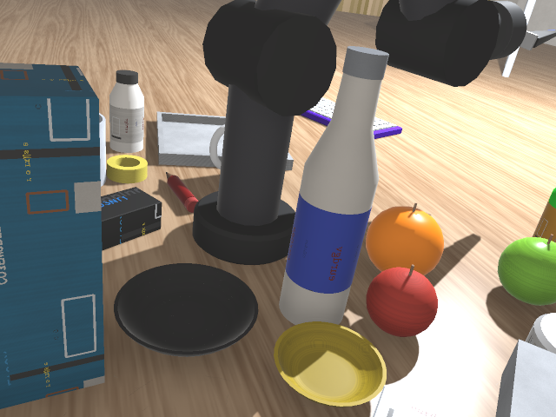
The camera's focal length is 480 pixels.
- distant one of the marker at x=182, y=192, the bowl at x=330, y=364: The marker.
- more remote of pixel x=327, y=116 and the bottle at x=335, y=198: Pixel x=327, y=116.
- camera proximity pixel x=444, y=178 vs pixel x=169, y=26: Pixel x=444, y=178.
- far object pixel x=368, y=238 vs pixel x=78, y=43: Pixel x=78, y=43.
- camera distance pixel x=498, y=90 minus pixel x=133, y=367: 131.7 cm.
